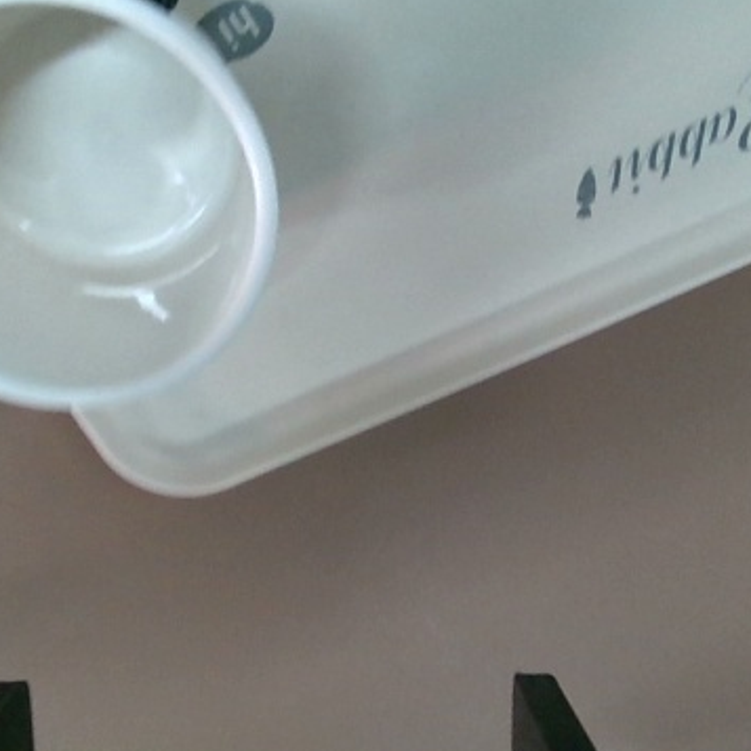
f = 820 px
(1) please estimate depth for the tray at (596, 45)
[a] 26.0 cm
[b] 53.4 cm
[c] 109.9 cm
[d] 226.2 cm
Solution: [a] 26.0 cm
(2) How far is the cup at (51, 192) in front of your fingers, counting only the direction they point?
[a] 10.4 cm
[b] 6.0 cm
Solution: [a] 10.4 cm
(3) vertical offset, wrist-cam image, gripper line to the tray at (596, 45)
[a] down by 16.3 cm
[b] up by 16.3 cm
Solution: [b] up by 16.3 cm
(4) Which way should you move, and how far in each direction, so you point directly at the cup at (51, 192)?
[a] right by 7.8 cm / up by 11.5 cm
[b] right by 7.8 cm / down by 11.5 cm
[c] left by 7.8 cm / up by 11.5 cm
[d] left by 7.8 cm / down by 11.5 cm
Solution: [c] left by 7.8 cm / up by 11.5 cm
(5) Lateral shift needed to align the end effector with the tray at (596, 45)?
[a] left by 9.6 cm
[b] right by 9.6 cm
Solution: [b] right by 9.6 cm
